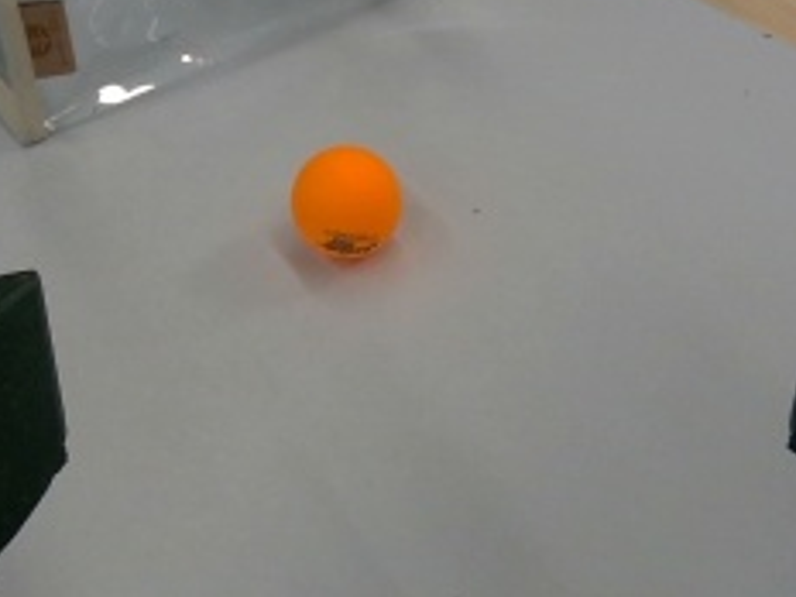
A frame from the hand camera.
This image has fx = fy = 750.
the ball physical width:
0.04 m
